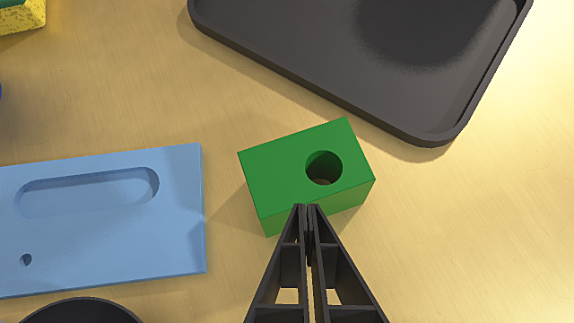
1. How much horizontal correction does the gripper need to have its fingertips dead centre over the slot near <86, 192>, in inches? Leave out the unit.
6
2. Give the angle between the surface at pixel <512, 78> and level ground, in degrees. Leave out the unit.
0
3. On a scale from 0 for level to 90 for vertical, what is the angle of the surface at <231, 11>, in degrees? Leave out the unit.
0
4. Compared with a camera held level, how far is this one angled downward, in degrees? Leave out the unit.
67
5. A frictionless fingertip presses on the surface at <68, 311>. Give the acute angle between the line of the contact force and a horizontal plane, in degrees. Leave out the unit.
26
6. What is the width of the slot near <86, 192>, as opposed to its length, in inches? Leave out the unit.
1
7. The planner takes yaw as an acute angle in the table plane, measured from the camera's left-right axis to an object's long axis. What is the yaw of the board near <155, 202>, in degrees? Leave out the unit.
7
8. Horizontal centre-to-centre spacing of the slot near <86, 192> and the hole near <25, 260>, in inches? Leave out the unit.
2
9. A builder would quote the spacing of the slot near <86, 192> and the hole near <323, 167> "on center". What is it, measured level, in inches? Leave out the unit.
6
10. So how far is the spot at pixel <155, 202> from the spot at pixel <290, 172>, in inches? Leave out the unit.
4
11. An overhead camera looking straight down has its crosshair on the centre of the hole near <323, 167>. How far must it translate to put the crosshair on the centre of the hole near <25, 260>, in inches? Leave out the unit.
7
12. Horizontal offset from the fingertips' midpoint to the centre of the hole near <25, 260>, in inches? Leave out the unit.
7
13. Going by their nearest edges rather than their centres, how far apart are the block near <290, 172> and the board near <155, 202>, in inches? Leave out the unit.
1
